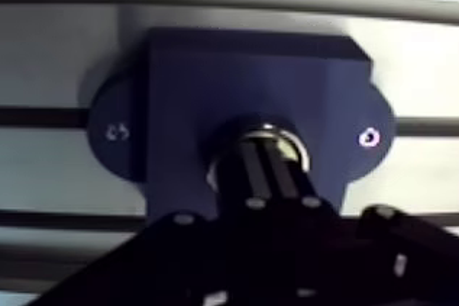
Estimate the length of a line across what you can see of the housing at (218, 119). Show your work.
Physical size ≈ 11.6 cm
Opposite edges: (86, 130), (389, 107)
Size in pixels = √((389 − 86)² + (130 − 107)²) = 304 px
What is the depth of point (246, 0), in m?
0.195
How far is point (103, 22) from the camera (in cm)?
19.6
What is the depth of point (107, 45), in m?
0.200
